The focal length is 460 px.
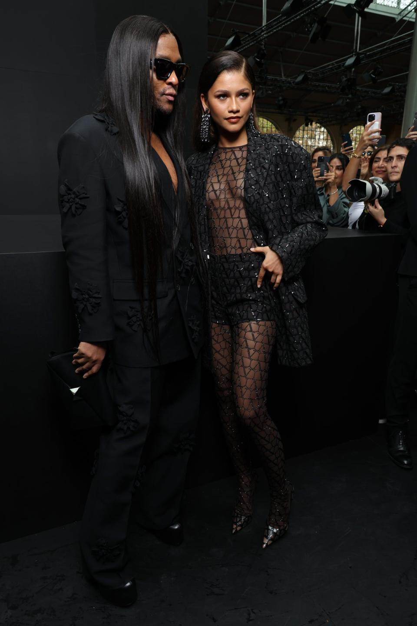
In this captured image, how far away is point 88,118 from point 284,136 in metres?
0.66

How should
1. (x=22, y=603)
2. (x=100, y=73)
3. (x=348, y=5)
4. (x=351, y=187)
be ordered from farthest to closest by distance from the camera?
(x=348, y=5) > (x=100, y=73) > (x=351, y=187) > (x=22, y=603)

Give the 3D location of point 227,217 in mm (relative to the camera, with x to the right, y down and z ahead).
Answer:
(63, -318, 1520)

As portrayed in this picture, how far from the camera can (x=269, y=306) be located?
1570 millimetres

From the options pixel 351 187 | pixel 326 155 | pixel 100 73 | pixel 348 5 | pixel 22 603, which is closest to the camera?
pixel 22 603

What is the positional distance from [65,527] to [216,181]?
1.44 meters

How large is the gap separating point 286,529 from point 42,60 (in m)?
2.87

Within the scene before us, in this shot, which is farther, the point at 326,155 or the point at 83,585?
the point at 326,155

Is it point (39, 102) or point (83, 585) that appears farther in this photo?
point (39, 102)

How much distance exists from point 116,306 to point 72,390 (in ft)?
0.87

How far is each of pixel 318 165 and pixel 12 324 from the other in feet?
7.49

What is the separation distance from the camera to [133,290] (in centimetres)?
129

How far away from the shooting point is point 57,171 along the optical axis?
3145 millimetres

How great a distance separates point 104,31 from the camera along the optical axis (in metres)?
2.56

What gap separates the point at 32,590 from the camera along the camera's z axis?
4.96ft

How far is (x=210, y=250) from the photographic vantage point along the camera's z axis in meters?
1.58

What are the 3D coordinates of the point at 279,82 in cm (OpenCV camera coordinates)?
(197, -641, 1269)

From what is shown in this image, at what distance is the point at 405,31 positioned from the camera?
11180 mm

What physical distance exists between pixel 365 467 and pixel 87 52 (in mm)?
2783

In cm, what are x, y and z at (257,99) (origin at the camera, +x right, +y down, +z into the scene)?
(169, -729, 1559)

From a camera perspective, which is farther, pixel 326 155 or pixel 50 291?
pixel 326 155

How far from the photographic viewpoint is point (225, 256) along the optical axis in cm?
155

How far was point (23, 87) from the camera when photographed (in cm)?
282
